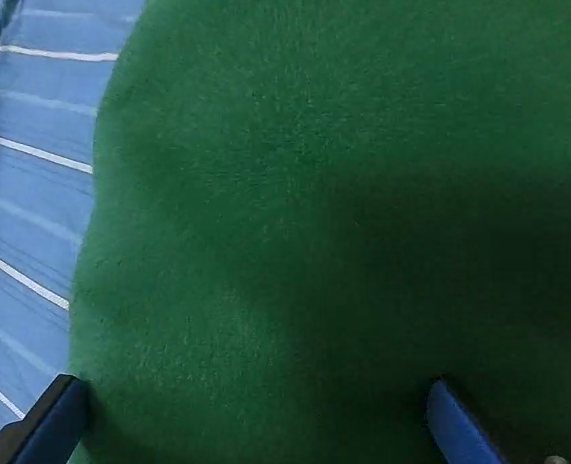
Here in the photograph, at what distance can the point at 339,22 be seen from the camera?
0.365 feet

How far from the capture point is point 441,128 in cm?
10.7

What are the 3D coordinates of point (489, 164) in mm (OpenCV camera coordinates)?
(57, -19, 104)

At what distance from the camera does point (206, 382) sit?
0.104 meters

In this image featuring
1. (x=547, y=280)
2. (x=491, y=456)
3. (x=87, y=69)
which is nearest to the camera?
(x=491, y=456)

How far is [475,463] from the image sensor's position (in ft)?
0.255

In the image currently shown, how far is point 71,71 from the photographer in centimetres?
20.5

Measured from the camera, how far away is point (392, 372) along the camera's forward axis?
10.6 centimetres

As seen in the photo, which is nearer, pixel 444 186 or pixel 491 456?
pixel 491 456

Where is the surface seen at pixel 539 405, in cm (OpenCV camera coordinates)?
(7.7, 5.0, 10.0)

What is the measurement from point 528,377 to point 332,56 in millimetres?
108

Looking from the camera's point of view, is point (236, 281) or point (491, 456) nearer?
point (491, 456)

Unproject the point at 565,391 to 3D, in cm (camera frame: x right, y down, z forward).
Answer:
(8.6, 4.6, 9.9)

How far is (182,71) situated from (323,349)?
0.092 meters

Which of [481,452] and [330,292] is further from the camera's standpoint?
[330,292]

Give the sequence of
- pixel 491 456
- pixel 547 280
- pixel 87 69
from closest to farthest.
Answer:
pixel 491 456
pixel 547 280
pixel 87 69

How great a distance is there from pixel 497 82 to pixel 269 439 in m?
0.118

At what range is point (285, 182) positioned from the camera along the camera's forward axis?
11.3cm

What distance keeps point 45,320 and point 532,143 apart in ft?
0.682

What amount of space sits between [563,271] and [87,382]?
0.142 meters

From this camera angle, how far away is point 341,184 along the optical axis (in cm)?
11.1

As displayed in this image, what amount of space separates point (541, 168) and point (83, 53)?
0.233 meters

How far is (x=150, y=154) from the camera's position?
0.392 feet
